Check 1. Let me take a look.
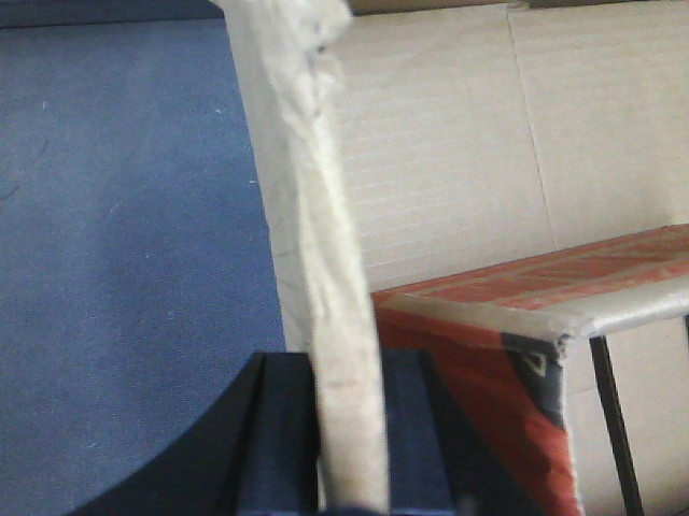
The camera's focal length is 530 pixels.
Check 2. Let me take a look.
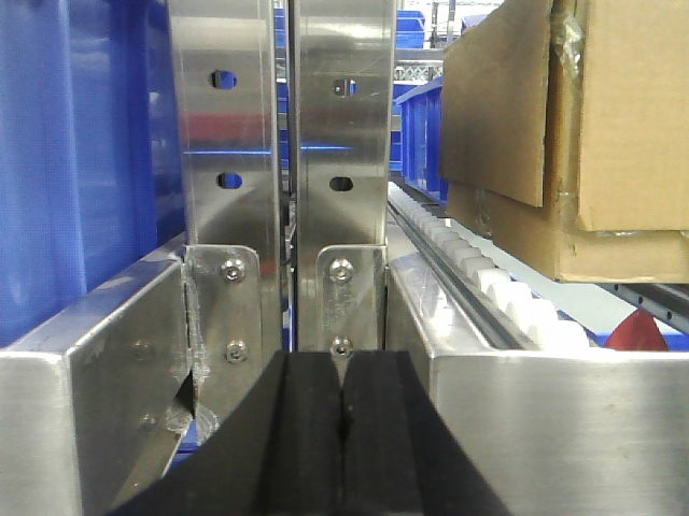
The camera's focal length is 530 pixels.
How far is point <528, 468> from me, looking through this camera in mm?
Approx. 139 mm.
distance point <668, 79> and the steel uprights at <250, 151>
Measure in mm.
Approx. 228 mm.
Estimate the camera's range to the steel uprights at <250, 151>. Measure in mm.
Approx. 255 mm.
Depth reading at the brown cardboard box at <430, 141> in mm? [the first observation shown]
Approx. 279 mm.
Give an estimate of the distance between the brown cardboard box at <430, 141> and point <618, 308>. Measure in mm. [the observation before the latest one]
Approx. 155 mm.
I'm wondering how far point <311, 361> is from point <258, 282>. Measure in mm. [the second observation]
Approx. 180 mm.
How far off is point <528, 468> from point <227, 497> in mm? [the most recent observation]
Approx. 103 mm.
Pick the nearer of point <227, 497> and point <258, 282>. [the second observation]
Point <227, 497>.
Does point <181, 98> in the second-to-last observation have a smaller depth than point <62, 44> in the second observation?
No.
